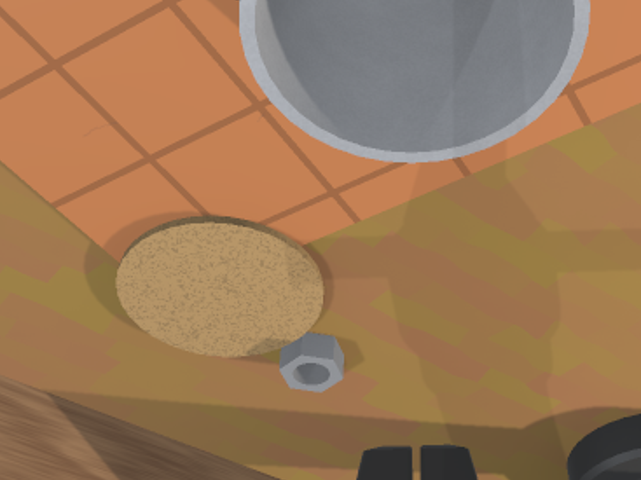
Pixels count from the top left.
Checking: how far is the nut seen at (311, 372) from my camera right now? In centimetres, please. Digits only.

44.5

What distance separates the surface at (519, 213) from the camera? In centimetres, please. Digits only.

37.5

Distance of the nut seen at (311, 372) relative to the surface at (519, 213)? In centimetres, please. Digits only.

13.1

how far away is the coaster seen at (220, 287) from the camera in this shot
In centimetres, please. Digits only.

40.5

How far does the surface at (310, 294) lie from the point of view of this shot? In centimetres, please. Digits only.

40.6

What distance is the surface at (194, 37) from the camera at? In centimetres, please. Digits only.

31.9

